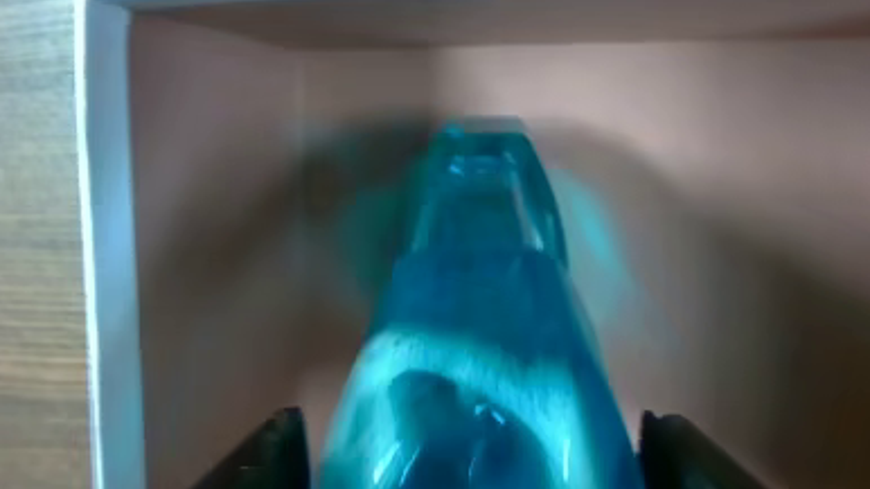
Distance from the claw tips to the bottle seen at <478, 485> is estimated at 32 mm.
